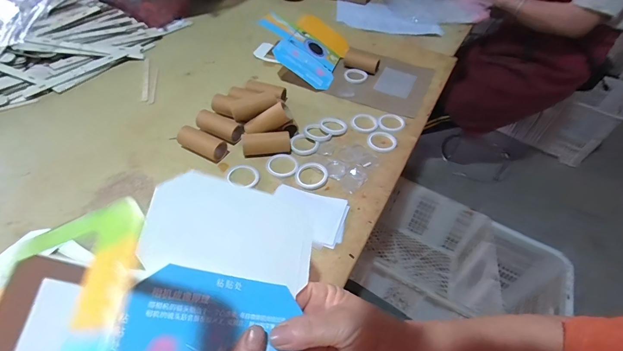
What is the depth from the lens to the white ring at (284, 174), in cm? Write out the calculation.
Edges: (265, 165), (298, 165)
True span parallel to the image plane ≈ 5.0 cm
Span in the image = 298 − 265 = 33 px
Focal length ≈ 320 px
Distance = focal length × true span / span in the image = 320 × 5.0 / 33 = 48.5 cm
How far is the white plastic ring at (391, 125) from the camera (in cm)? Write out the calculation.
Edges: (377, 121), (405, 124)
True span parallel to the image plane ≈ 5.0 cm
Span in the image = √((405 − 377)² + (124 − 121)²) = 28 px
Distance = focal length × true span / span in the image = 320 × 5.0 / 28 = 57.1 cm
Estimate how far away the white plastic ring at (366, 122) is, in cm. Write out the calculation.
Edges: (350, 123), (378, 123)
True span parallel to the image plane ≈ 4.8 cm
Span in the image = 378 − 350 = 28 px
Distance = focal length × true span / span in the image = 320 × 4.8 / 28 = 54.9 cm
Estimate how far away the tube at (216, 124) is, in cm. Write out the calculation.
Edges: (196, 116), (241, 136)
True span parallel to the image plane ≈ 8.0 cm
Span in the image = √((241 − 196)² + (136 − 116)²) = 49 px
Distance = focal length × true span / span in the image = 320 × 8.0 / 49 = 52.2 cm
